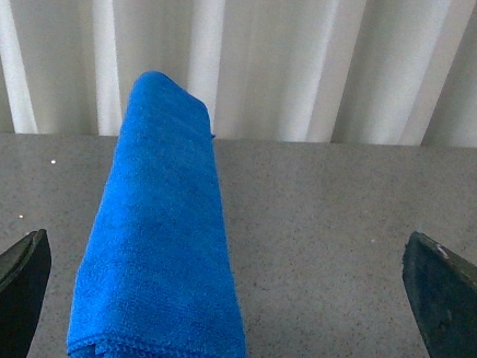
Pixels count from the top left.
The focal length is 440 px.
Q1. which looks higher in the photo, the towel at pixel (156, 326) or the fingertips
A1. The fingertips.

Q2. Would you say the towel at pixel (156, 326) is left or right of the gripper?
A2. Left.

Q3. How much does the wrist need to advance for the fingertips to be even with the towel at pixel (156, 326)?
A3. About 8.3 centimetres.

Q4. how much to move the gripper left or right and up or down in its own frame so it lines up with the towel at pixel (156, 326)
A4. Left 2.3 centimetres, then down 13.0 centimetres.

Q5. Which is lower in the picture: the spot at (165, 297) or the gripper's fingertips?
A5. The spot at (165, 297).

